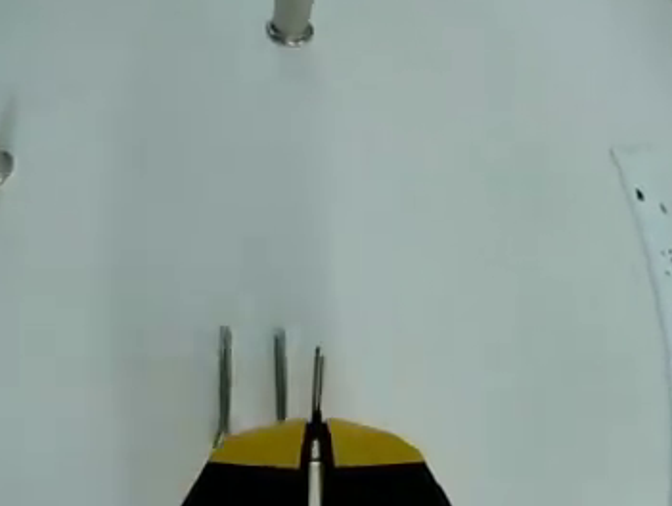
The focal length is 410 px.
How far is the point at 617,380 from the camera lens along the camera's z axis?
188 mm

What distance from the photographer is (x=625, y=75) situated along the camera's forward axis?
0.29 m

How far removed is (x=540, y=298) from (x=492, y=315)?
0.109ft

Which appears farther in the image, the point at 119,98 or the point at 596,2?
the point at 596,2

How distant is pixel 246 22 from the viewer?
0.20 m

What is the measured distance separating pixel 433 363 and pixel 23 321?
0.18 m

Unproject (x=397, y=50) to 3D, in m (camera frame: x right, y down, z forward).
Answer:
(0.038, -0.118, 0.218)

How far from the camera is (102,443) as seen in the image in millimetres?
129

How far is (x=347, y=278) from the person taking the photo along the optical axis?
0.17 m

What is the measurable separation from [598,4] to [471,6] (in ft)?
0.78

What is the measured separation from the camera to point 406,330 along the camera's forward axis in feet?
0.56

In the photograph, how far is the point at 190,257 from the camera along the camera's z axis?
159 millimetres

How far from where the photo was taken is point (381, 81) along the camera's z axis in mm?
207

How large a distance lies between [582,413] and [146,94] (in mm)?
281

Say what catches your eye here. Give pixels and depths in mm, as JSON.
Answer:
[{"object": "counter", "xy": [462, 198], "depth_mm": 196}]

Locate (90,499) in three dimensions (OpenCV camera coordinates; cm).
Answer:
(-9.6, 10.2, 12.0)

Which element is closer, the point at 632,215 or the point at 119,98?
the point at 119,98
